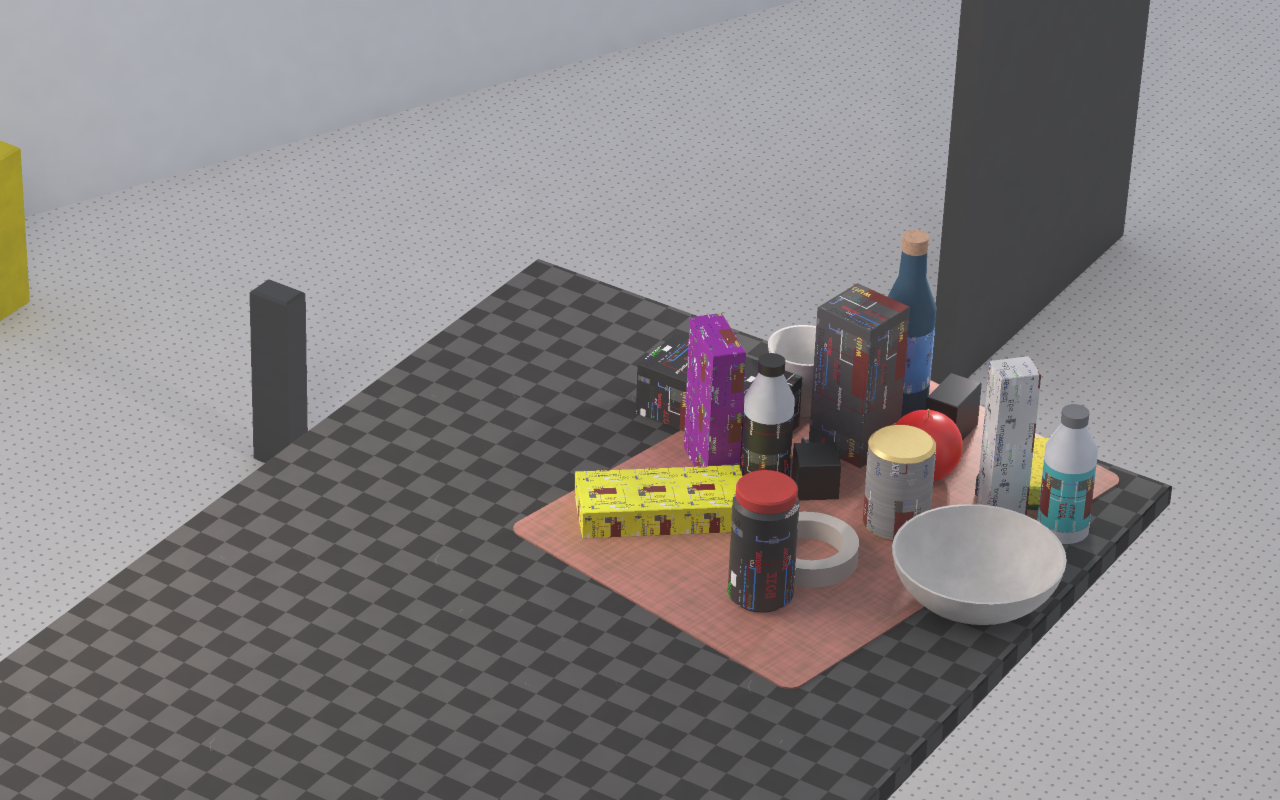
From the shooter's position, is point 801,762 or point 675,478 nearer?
point 801,762

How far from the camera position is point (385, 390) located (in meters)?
4.561

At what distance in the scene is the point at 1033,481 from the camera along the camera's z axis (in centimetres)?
438.6

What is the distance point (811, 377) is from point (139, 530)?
1620 mm

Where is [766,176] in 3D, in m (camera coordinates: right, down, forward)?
(0.217, -0.383, 6.755)

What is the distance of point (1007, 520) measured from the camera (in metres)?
4.286

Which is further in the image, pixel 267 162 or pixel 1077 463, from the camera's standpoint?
pixel 267 162

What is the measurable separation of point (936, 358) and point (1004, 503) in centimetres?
182.8

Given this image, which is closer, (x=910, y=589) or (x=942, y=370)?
(x=910, y=589)

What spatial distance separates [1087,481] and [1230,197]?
8.322ft

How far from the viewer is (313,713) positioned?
404.2 cm

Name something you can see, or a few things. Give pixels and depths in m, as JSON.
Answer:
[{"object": "box", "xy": [714, 392], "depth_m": 4.338}, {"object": "bottle", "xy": [768, 419], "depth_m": 4.339}]

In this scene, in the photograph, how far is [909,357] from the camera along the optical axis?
448.7cm

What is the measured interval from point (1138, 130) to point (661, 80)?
850 millimetres

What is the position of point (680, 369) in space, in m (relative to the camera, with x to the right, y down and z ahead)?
(0.046, -0.035, 4.489)

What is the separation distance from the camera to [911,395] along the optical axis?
4516 millimetres

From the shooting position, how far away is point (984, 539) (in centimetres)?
429.3

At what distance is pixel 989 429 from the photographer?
4310mm
